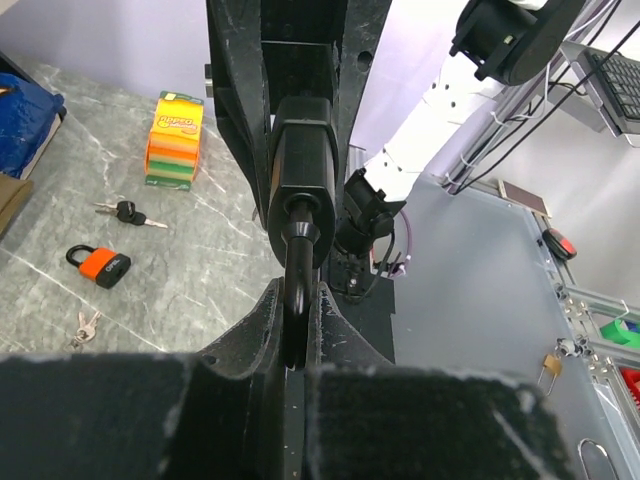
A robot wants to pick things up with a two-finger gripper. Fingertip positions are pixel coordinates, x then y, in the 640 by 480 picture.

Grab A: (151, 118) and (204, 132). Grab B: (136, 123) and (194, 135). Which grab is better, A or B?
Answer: A

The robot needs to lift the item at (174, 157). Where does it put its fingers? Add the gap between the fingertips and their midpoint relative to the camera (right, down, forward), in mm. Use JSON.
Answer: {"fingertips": [[148, 128], [205, 139]], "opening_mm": 90, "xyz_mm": [-233, -179, 642]}

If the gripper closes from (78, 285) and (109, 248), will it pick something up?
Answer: Yes

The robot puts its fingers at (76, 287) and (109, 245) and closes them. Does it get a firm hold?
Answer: Yes

